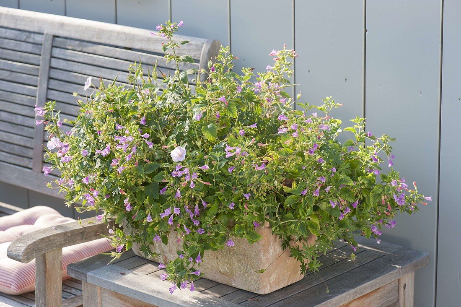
What does the bench armrest at (56, 238) measure across?
(A) 6 cm
(B) 11 cm
Answer:
A
How far back from the lens is the bench armrest at (56, 238)?
(A) 130 cm
(B) 225 cm
Answer:
B
Distance of the stone trough planter at (241, 261) from the lens?
(A) 329 cm
(B) 203 cm
Answer:
B
From the camera, how far is the horizontal bench slat at (118, 54)?
(A) 283 cm
(B) 200 cm
(C) 399 cm
Answer:
A
How far do you reckon the horizontal bench slat at (118, 54) is from the bench armrest at (56, 238)?
(A) 37 cm
(B) 79 cm
Answer:
B
